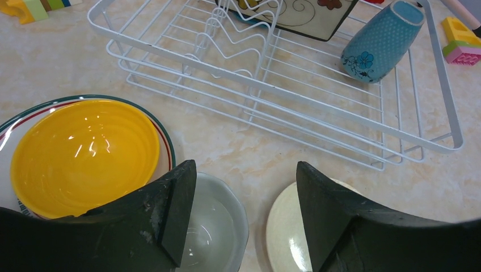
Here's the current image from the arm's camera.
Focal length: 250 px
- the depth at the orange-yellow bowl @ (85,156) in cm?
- ~24.8 centimeters.
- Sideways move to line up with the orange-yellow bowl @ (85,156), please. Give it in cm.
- 16.2 centimeters left.
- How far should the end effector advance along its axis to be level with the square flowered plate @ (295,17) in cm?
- ~31.6 centimeters.
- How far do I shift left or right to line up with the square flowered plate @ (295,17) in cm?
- 8.1 centimeters right.
